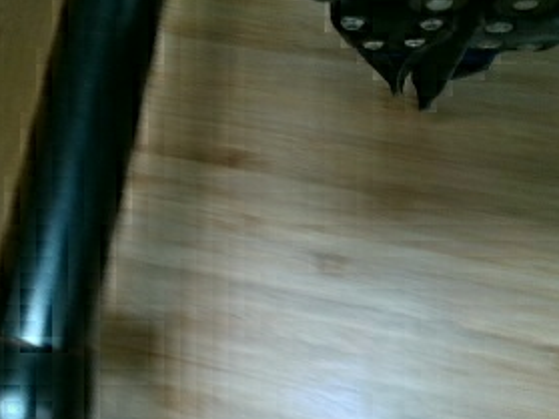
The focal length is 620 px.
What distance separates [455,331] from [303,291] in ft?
0.162

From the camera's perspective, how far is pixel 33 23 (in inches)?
8.01

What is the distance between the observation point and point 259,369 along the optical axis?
198 mm

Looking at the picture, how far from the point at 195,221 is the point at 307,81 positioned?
0.062 metres

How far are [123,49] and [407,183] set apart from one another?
10.1 cm

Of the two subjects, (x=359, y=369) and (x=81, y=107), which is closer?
(x=81, y=107)

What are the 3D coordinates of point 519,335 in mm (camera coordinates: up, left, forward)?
(-39, -74, 189)

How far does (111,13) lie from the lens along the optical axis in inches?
5.73

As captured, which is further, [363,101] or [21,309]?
[363,101]

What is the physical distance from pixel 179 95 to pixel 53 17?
0.163 feet

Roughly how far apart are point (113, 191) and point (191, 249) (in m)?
0.067

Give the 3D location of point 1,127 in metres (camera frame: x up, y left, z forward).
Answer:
(0.026, 0.087, 0.196)

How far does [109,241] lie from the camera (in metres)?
0.144

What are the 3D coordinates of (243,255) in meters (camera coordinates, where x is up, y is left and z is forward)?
(-0.015, 0.012, 0.205)

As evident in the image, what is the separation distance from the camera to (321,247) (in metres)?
0.202

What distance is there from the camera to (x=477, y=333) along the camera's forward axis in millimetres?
191

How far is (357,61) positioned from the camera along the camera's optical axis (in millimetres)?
211

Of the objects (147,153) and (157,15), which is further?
(147,153)

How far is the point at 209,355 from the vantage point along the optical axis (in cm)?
20.1

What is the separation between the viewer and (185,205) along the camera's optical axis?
21.1 cm

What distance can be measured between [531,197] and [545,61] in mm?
46
